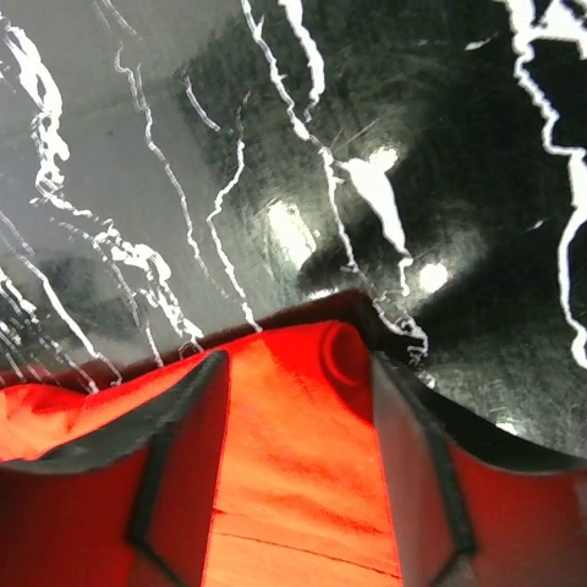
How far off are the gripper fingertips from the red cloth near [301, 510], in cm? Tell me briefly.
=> Straight-line range from the fingertips to the red cloth near [301, 510]: 10.4 cm.
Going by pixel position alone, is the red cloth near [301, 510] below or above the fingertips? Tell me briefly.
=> In the image, the red cloth near [301, 510] is below the fingertips.
